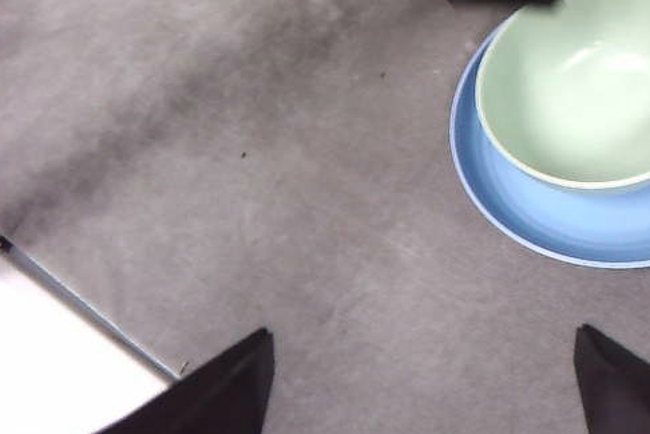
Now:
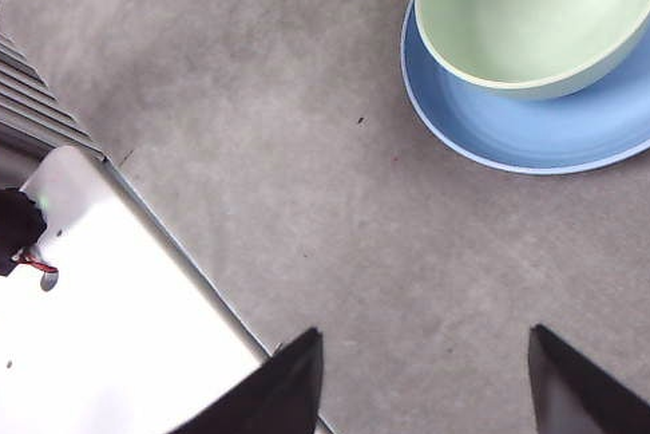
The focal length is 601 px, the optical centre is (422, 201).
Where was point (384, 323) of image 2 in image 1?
[282, 322]
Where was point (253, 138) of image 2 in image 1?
[143, 187]
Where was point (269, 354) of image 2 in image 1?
[175, 375]
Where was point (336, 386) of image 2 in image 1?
hidden
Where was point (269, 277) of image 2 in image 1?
[170, 306]
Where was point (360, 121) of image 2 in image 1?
[243, 155]
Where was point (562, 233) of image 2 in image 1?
[425, 216]
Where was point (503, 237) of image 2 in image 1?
[378, 228]
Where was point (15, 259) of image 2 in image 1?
out of view
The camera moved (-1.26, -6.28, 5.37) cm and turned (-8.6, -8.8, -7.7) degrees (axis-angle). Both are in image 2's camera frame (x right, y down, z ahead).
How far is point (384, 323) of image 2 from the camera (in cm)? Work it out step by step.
In image 1: (282, 322)
Lens distortion: small
Corrected for the turn = (282, 322) rotated by (8.6, 8.8, 7.7) degrees = (370, 216)
Disparity in y = 216 - 323 = -107 px
Pixels from centre = 216 - 201 = 15 px
Depth = (focal length × move down - pixels from centre × move ahead) / disparity = (601 × (-6.28) - 15 × 5.37) / (-107) = (-3774.28 - 80.55) / (-107) = -3854.83 / (-107) = 36.0 cm
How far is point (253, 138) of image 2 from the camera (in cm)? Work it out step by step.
In image 1: (143, 187)
Lens distortion: small
Corrected for the turn = (143, 187) rotated by (8.6, 8.8, 7.7) degrees = (254, 69)
Disparity in y = 69 - 138 = -69 px
Pixels from centre = 69 - 201 = -132 px
Depth = (focal length × move down - pixels from centre × move ahead) / disparity = (601 × (-6.28) - (-132) × 5.37) / (-69) = (-3774.28 - (-708.84)) / (-69) = -3065.44 / (-69) = 44.4 cm
